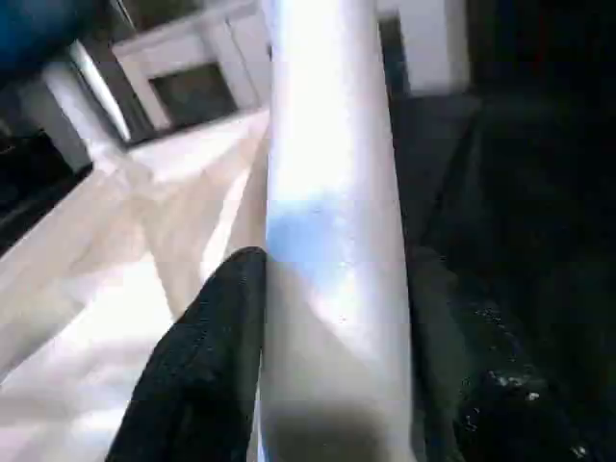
Input: Estimate how far from the lens the white leg at (328,174) is. Roughly is fine.
Output: 4 in
Input: Depth-wise, pixel (329,75) or pixel (359,445): which comes first?
Output: Pixel (359,445)
Input: If I'm looking through this camera, how far away is pixel (343,287)? Roughly is fine.
Output: 3 in
Input: Give me the range from the camera to pixel (320,240). Roughly is fine.
Output: 4 in
Input: Find the depth of pixel (337,122). Roughly is fine.
Output: 4 in
Input: How far back from the lens is pixel (427,254)? Roughly is fine.
Output: 4 in
